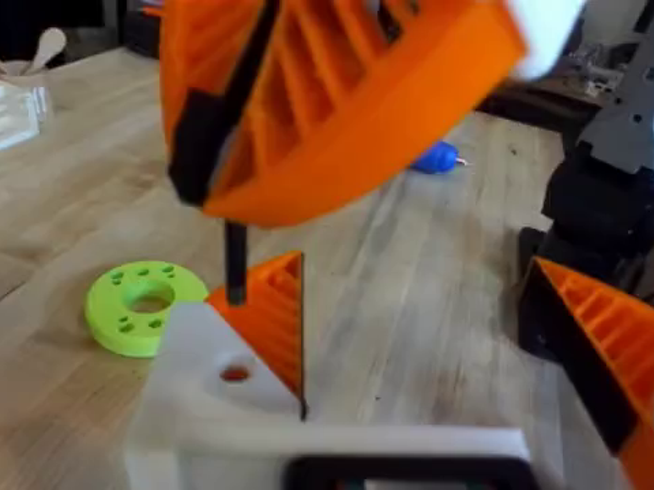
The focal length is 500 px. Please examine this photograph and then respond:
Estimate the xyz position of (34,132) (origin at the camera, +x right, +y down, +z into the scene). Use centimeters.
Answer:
(-35.5, -13.7, 58.4)

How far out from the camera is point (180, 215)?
50.6cm

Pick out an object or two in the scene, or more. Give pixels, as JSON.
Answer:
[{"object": "white holder", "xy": [199, 407]}]

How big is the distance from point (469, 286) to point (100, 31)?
2524mm

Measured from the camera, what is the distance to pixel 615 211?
42.2cm

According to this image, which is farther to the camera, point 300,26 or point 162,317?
point 162,317

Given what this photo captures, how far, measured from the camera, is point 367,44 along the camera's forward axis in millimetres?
79

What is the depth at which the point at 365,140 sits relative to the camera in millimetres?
81

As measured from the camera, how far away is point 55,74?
2.453 feet

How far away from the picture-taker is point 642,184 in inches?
16.44

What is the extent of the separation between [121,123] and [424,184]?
41.3 centimetres

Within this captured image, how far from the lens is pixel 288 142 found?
3.48 inches

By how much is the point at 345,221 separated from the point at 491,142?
39.8 cm

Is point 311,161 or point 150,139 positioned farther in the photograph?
point 150,139

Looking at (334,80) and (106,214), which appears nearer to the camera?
(334,80)

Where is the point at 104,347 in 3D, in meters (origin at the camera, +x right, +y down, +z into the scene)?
(-0.163, 0.076, 0.354)

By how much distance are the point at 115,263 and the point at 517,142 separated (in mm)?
687

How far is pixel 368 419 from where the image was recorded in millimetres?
352
